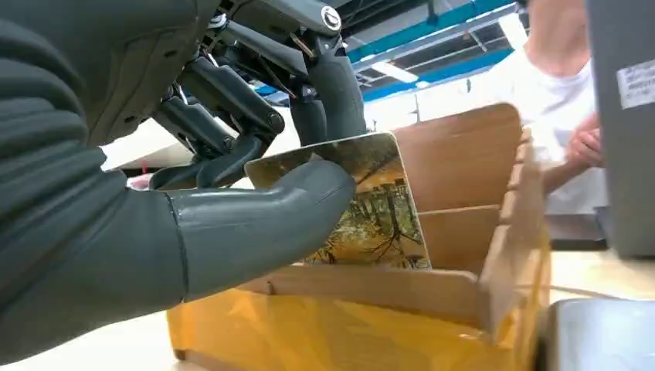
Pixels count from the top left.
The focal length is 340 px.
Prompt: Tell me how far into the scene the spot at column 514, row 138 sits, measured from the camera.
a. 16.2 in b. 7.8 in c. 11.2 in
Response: b.

